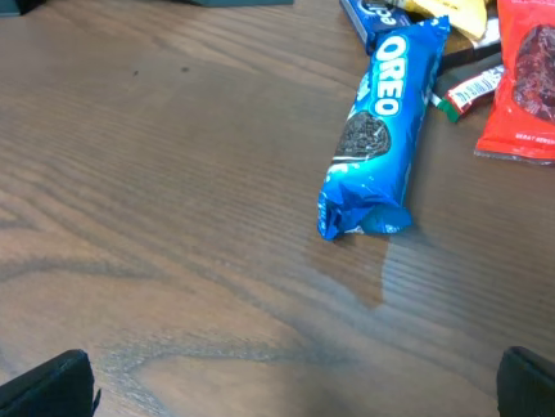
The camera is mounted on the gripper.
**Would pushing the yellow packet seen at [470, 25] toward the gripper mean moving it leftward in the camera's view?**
Yes

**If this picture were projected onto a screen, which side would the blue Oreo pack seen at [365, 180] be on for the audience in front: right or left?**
Right

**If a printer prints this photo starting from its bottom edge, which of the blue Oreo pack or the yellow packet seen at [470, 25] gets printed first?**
The blue Oreo pack

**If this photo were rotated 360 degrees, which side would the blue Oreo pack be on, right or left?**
Right

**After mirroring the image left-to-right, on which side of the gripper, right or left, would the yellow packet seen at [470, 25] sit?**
Left

